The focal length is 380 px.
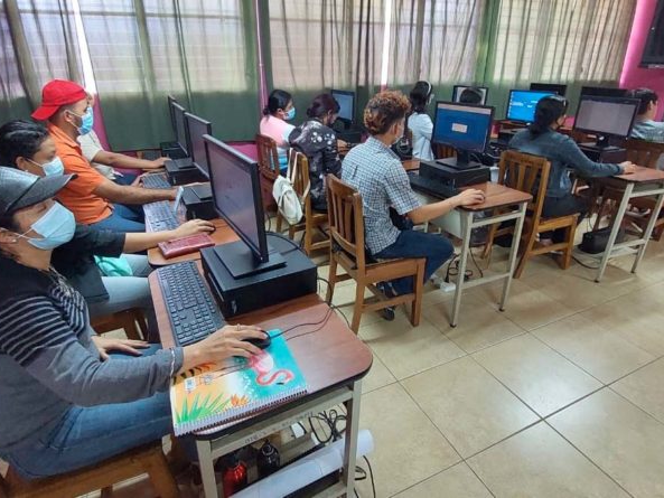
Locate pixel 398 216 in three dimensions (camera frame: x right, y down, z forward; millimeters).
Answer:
(355, -178, 2138)

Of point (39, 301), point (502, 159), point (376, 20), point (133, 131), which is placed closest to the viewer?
point (39, 301)

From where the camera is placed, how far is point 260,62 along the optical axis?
3.58 m

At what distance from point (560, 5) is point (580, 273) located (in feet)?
12.7

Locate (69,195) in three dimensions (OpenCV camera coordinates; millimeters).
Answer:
(-1352, -276, 1886)

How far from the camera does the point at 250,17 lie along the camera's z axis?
3343 millimetres

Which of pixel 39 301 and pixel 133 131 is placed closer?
pixel 39 301

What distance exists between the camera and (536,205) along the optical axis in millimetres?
2571

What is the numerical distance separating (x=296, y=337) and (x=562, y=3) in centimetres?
587

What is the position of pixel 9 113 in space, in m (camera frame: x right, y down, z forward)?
(-2.44, -1.02, 2.74)

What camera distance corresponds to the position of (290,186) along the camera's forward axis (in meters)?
1.95

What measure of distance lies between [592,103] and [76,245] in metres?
3.63

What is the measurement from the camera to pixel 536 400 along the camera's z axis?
1852 mm

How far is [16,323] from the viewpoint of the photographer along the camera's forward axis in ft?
2.41

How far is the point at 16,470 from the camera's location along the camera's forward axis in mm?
908

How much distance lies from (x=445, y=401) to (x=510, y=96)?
4.02 m

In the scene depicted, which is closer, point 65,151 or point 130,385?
point 130,385

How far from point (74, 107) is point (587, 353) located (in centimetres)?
299

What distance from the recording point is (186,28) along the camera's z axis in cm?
316

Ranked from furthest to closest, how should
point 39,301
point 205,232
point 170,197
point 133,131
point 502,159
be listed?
point 133,131
point 502,159
point 170,197
point 205,232
point 39,301

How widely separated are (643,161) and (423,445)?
9.17 ft

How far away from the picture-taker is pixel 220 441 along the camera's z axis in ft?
2.87

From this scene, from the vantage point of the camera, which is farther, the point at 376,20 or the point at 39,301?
the point at 376,20
